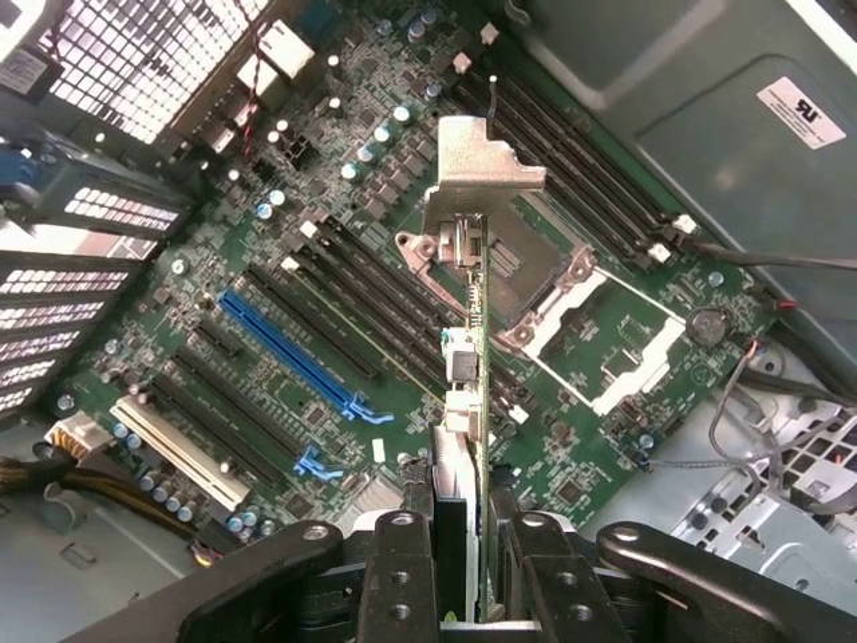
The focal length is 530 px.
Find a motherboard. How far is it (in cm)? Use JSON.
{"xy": [265, 378], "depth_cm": 29.6}
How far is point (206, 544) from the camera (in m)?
0.282
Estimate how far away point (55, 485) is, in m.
0.254
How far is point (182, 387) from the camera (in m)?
0.294
